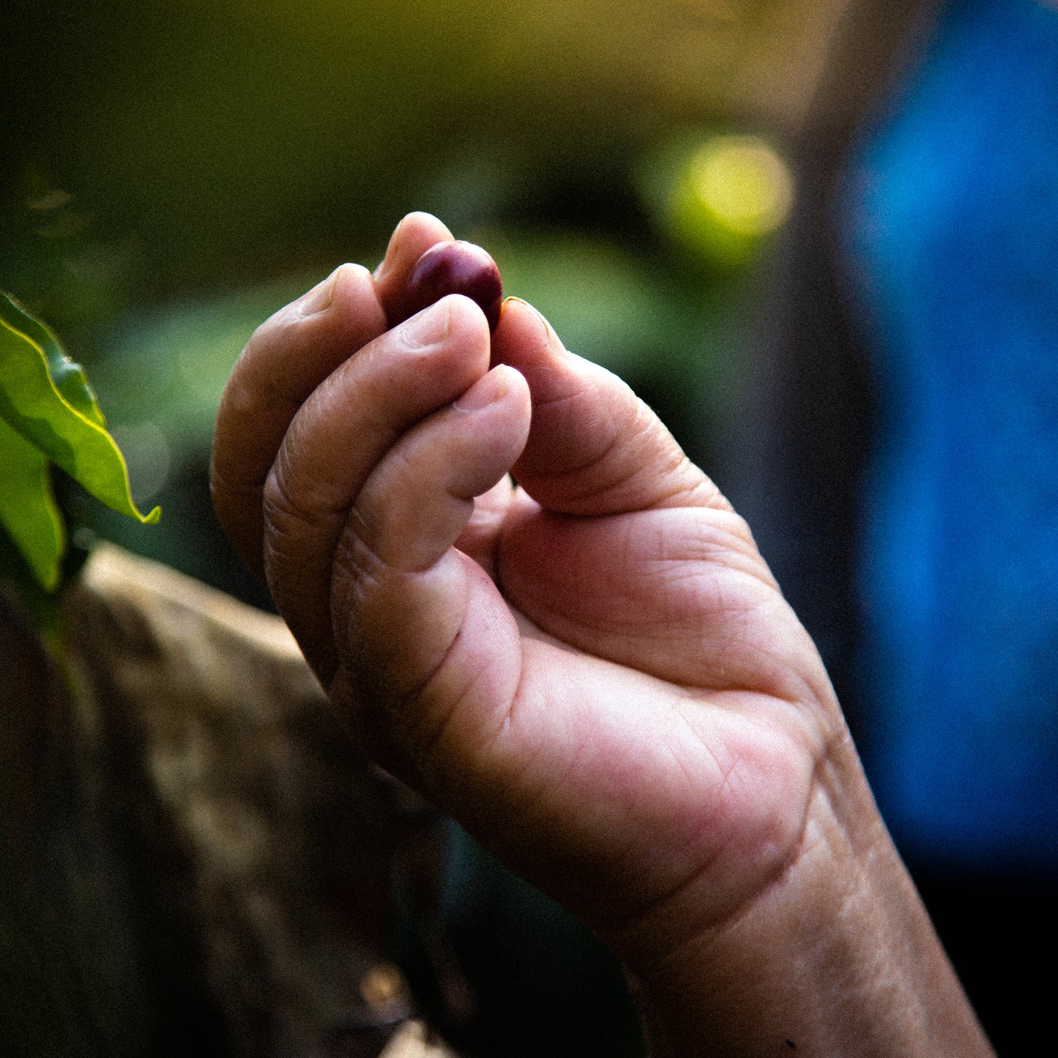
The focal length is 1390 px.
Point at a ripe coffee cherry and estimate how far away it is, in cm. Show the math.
Location: (454, 280)
Opposite edges: (408, 280), (501, 280)
Span in pixels = 501 - 408 = 93 px
True span ≈ 1.4 cm
Depth = focal length · true span / span in pixels = 1390 · 1.4 / 93 = 20.9 cm
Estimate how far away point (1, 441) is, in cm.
20.4
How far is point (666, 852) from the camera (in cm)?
21.2
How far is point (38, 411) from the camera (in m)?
0.193
